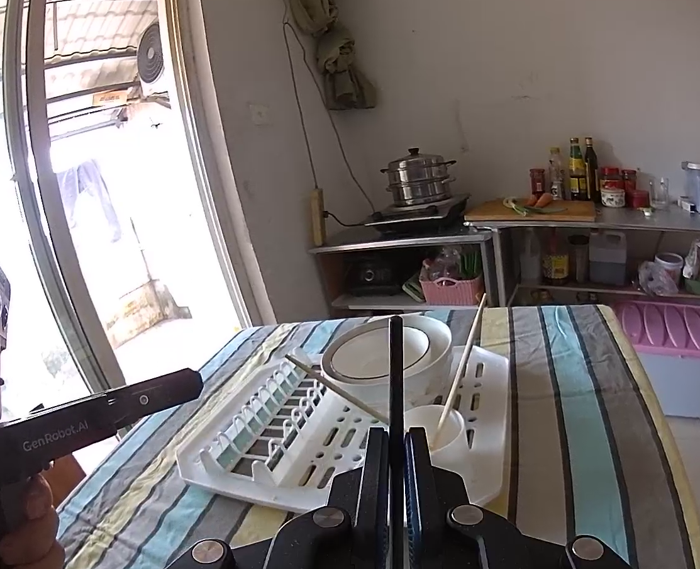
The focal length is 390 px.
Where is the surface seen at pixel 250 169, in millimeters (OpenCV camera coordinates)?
(-357, -417, 1315)

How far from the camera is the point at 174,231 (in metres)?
2.825

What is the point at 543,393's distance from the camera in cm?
39.1

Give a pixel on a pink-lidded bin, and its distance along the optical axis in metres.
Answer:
[684,342], 0.896 metres

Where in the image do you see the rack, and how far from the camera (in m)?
[477,474], 0.291 m

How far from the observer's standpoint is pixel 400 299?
1.486 metres

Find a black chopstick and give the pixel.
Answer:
[395,386]

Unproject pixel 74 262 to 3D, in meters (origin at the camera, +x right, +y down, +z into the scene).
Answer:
(-0.779, -0.095, 0.893)

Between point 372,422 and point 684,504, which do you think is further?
point 372,422

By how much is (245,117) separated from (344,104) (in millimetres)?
560

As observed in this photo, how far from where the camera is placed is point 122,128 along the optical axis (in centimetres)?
270.7

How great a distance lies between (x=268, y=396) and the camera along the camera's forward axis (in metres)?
0.520

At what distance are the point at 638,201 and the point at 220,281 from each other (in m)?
1.592

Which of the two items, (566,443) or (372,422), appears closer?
(566,443)

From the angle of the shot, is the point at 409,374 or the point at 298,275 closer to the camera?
the point at 409,374

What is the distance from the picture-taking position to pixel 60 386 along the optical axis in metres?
0.891

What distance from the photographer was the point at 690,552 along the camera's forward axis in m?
0.148

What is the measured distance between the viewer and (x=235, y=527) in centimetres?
31.2

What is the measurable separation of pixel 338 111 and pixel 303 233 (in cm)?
67.9

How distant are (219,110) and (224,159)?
17.9 centimetres
